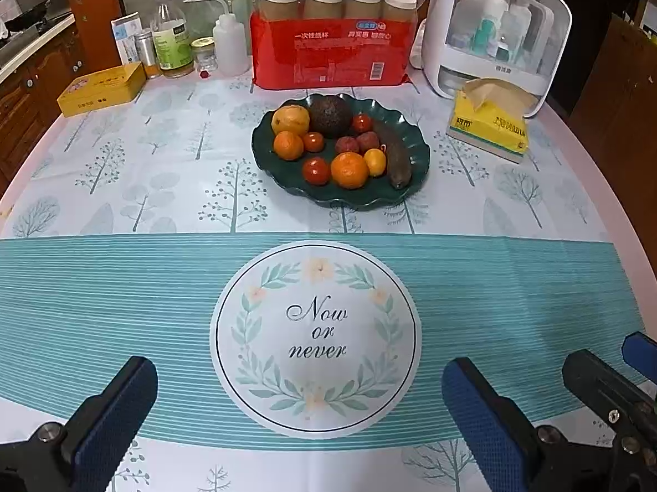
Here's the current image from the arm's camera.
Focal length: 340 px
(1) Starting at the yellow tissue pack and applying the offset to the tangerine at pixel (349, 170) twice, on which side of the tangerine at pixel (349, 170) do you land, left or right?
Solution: left
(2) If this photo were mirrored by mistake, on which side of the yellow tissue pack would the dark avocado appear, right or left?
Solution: right
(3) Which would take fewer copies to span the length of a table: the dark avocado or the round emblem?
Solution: the round emblem
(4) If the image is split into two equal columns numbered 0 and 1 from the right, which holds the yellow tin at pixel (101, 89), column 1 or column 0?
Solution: column 1
